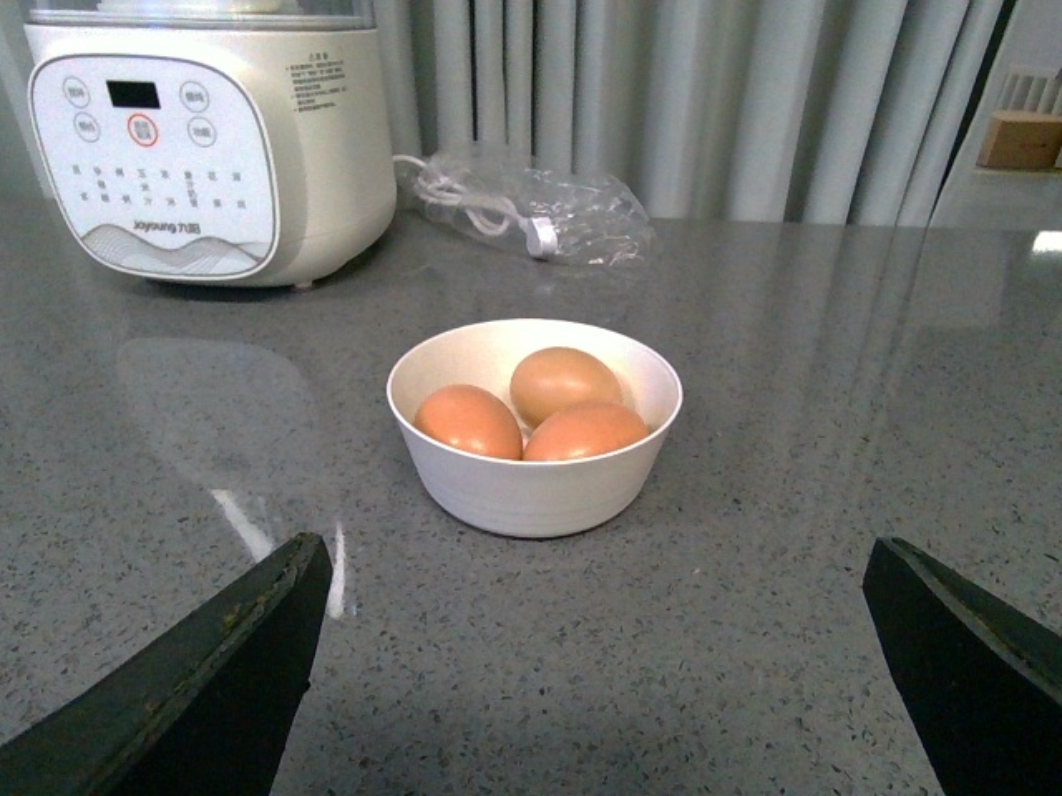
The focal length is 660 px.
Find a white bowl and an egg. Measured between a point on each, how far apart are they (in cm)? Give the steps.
White bowl: at (510, 498), depth ≈ 23.3 cm
Egg: at (467, 418), depth ≈ 25.3 cm
Offset across the image ≈ 3.3 cm
Depth offset = 25.3 - 23.3 = 2.0 cm
Distance = sqrt(offset across the image^2 + depth offset^2) = sqrt(3.3^2 + 2.0^2) = 3.9 cm
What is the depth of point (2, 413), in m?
0.330
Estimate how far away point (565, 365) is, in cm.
29.0
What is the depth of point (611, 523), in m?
0.265
